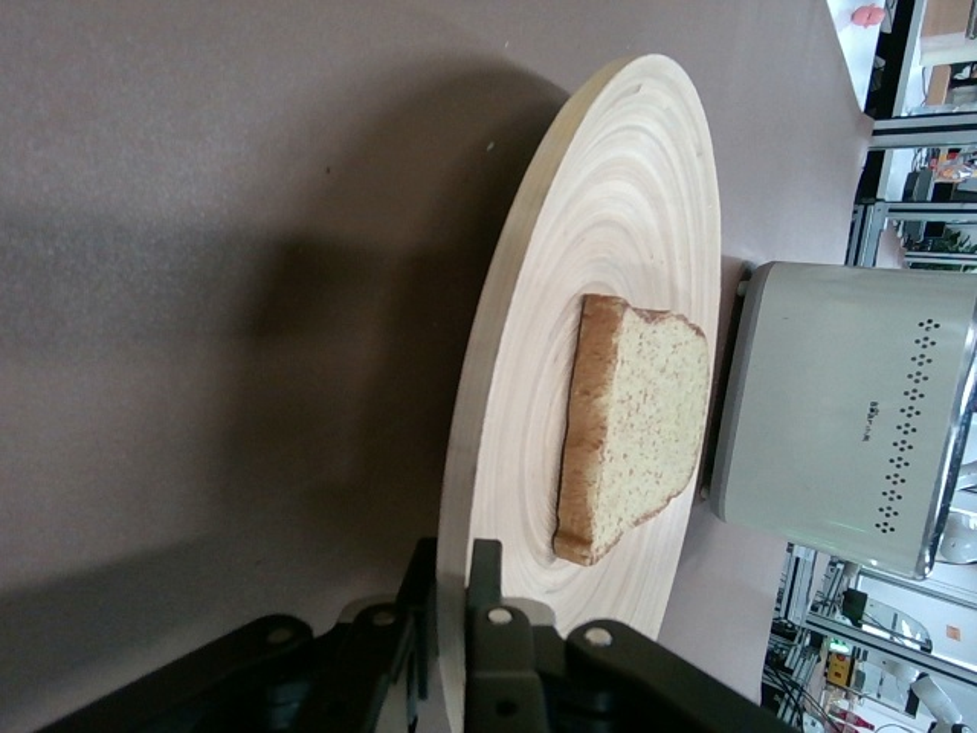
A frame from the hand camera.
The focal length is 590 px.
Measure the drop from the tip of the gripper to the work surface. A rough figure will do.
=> 5 cm
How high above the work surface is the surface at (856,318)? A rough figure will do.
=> 10 cm
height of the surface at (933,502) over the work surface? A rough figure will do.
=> 17 cm
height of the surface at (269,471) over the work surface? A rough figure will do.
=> 0 cm
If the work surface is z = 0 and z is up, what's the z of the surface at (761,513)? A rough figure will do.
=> 5 cm
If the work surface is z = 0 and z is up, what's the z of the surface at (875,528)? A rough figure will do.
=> 14 cm
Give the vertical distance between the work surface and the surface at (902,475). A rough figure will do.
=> 15 cm
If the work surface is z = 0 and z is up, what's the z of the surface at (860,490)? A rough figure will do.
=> 12 cm
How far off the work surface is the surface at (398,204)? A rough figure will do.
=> 0 cm
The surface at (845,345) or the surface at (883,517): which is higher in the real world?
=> The surface at (883,517)
